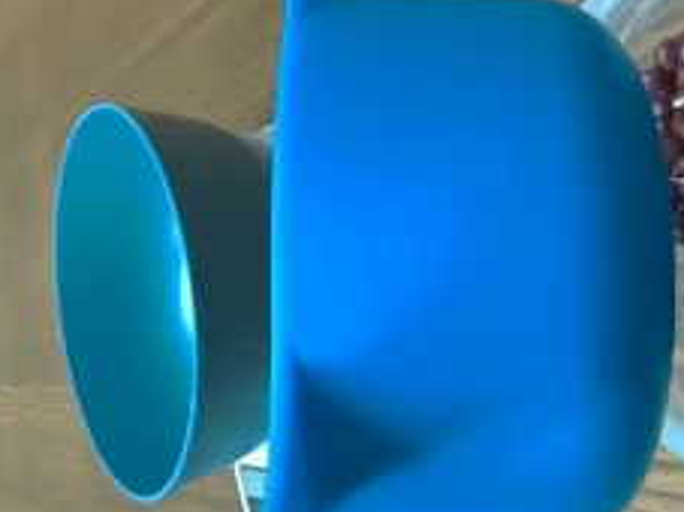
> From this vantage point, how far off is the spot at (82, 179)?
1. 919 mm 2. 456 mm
2
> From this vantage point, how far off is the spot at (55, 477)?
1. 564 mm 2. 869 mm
2
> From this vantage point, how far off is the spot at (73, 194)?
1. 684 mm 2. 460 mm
2
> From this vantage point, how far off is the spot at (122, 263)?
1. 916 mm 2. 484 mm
2
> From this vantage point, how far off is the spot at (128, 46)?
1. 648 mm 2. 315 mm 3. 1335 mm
1
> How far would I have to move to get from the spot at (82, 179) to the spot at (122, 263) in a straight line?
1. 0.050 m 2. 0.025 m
1
